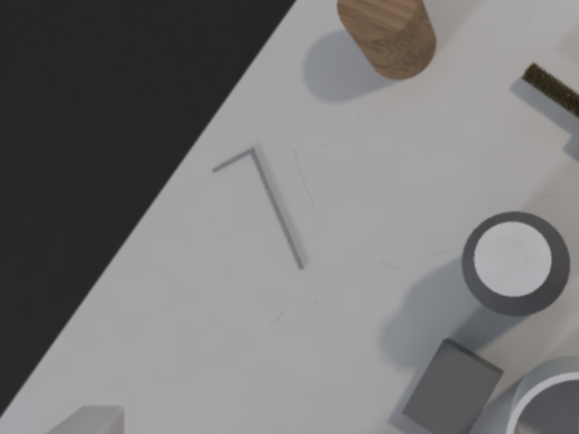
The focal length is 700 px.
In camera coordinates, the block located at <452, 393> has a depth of 37.4 cm.
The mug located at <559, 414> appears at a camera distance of 37.5 cm.
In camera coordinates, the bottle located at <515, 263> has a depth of 27.8 cm.
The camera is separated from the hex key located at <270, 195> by 44.7 cm.
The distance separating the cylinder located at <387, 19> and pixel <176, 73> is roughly 123.9 cm.
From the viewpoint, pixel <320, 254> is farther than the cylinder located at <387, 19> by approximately 7.2 cm.
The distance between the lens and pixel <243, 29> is 150.3 cm.
